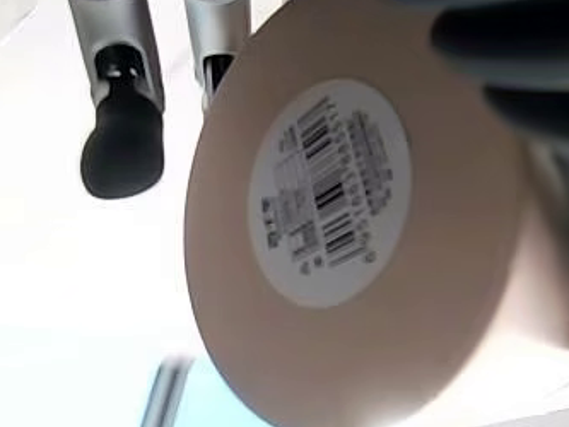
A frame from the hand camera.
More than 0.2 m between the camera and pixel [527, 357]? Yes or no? No.
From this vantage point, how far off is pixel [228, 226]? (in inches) 4.5 in.
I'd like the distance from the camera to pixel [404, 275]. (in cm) 8.1 cm.
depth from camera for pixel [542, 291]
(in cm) 7.3 cm.
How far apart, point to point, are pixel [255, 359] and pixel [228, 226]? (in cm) 2.9 cm.
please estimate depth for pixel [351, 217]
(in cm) 9.1 cm.
